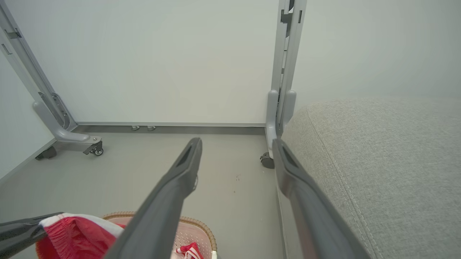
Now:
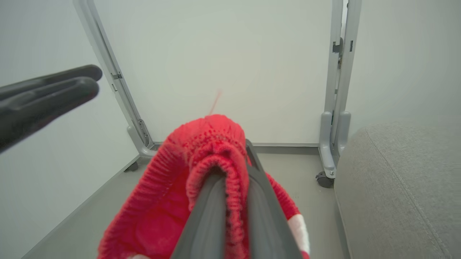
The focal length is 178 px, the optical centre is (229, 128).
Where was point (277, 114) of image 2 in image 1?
[223, 91]
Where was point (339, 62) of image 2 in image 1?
[287, 34]
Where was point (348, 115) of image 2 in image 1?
[294, 94]
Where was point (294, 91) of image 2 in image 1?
[240, 66]
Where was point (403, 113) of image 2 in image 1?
[343, 93]
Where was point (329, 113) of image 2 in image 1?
[275, 91]
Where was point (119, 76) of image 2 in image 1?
[18, 34]
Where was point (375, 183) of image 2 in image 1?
[310, 169]
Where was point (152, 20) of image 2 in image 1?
out of view
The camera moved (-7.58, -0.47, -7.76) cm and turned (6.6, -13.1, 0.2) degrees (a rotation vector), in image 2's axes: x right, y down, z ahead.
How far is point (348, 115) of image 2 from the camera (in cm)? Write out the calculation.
Match in image 1: (294, 94)
Lens distortion: small
With the camera's turn undone = (294, 94) rotated by (-6.6, 13.1, -0.2) degrees = (344, 112)
Shift in x = 344 - 348 = -4 px, too small to triangulate
Estimated depth ≈ 69.2 cm
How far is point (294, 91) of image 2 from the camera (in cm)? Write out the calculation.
Match in image 1: (240, 66)
Lens distortion: small
With the camera's turn undone = (240, 66) rotated by (-6.6, 13.1, -0.2) degrees = (281, 86)
Shift in x = 281 - 294 = -13 px
Pixels from centre = 281 - 229 = 52 px
Depth = (focal length × move right - pixels from centre × move ahead) / shift = (178 × (-7.58) - 52 × (-7.76)) / (-13) = (-1349.24 - (-403.52)) / (-13) = -945.72 / (-13) = 72.7 cm
